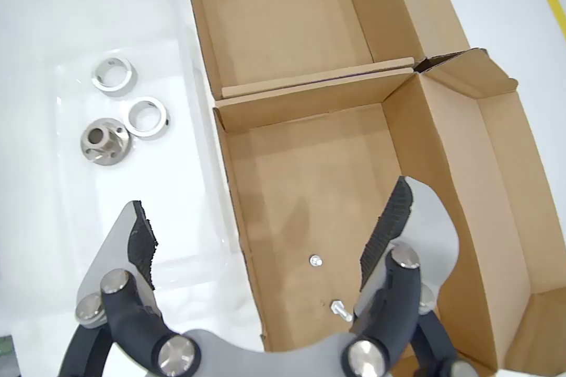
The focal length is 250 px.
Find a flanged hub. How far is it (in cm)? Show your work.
Pixel: (105, 141)
Edge pixels: (95, 163), (117, 120)
Apparent size = sqrt((117 - 95)^2 + (163 - 120)^2) = 48 px
True size ≈ 5.5 cm
Depth = focal length * true size / apparent size = 250 * 5.5 / 48 = 28.6 cm
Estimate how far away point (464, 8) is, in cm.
50.1
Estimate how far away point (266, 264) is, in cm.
28.4
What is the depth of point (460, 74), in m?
0.282
